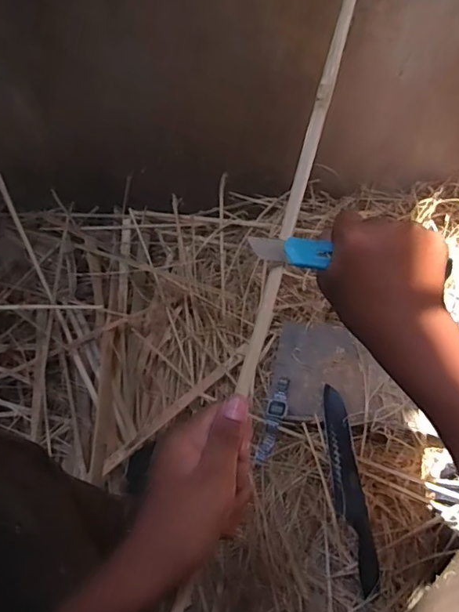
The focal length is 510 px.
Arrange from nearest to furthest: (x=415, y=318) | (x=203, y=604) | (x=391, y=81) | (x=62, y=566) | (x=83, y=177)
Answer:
(x=415, y=318)
(x=62, y=566)
(x=203, y=604)
(x=391, y=81)
(x=83, y=177)

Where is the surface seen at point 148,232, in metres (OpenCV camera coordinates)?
(-0.180, -0.164, 1.184)

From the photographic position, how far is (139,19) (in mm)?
956

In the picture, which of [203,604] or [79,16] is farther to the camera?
[79,16]

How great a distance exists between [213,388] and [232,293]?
201 mm

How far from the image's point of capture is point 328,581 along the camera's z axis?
0.691m

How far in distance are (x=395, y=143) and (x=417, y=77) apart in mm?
124

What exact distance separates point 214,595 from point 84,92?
971 millimetres

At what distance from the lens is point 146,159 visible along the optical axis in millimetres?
1169

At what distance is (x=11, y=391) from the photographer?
3.445 feet

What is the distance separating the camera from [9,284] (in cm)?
117.1

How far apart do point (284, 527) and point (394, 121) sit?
741 mm

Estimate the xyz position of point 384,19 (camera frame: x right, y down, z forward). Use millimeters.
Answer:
(259, -472, 857)

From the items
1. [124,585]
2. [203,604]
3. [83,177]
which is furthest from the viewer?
[83,177]

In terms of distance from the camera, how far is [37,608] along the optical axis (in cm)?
38.8

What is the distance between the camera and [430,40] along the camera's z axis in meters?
0.842

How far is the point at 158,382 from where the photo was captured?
3.180ft

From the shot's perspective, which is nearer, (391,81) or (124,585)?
(124,585)

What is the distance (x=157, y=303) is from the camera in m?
1.074

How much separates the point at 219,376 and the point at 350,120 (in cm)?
55.3

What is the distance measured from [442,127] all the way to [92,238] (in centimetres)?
75.0

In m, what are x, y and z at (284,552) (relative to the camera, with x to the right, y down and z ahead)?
(0.081, 0.356, 0.721)
